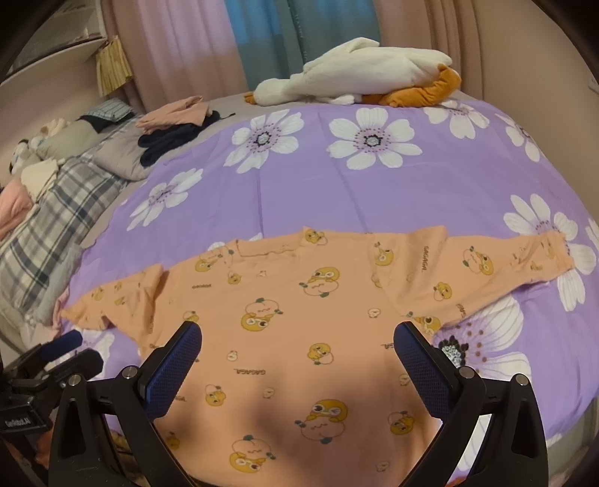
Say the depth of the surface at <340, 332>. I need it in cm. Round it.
23 cm
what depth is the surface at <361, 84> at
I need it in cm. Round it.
53 cm
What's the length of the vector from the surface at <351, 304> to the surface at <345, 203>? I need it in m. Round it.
0.19 m
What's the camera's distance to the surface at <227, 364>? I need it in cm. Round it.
23 cm
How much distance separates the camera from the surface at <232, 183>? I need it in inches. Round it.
20 in
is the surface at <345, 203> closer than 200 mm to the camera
no
